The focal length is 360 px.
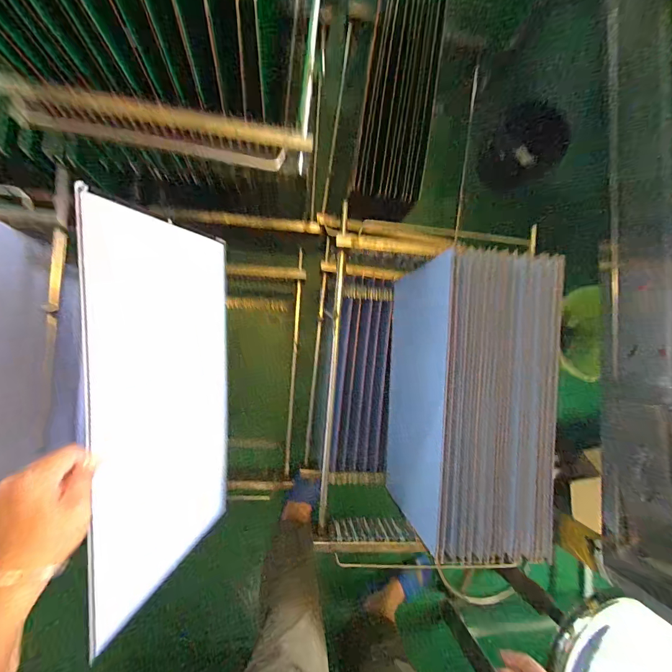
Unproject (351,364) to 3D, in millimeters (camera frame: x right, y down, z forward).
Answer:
(37, 70, 891)

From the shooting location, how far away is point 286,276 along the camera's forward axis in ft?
3.08

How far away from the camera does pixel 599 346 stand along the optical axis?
631 millimetres

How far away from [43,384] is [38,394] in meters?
0.02

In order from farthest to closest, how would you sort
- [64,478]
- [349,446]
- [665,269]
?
[349,446], [665,269], [64,478]

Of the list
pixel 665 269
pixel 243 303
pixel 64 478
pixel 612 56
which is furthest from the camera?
pixel 243 303

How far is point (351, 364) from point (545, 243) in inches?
19.36

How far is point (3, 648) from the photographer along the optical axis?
0.890ft

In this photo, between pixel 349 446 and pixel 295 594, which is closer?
pixel 295 594

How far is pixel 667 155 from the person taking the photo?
50.3cm

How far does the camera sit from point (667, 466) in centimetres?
51.8

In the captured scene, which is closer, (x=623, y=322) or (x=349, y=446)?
(x=623, y=322)

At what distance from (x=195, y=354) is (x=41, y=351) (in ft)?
0.89

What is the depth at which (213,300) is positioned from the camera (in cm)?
63.0

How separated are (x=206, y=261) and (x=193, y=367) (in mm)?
184

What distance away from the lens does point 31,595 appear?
11.48 inches

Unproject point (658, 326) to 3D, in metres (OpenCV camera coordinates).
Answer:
(0.461, -0.014, 0.518)

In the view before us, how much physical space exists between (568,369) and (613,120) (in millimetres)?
434

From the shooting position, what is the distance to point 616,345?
59.8cm

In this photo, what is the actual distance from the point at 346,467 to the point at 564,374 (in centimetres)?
51.3

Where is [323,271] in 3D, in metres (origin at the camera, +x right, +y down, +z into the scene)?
(-0.032, -0.170, 0.949)

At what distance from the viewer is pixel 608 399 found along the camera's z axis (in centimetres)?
61.8

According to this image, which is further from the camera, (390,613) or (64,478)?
(390,613)
